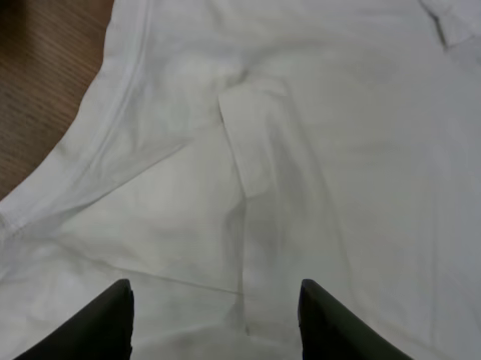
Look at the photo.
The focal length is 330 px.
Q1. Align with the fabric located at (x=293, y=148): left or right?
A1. right

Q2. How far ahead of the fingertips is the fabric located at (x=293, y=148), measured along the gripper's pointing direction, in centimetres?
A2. 13.7cm

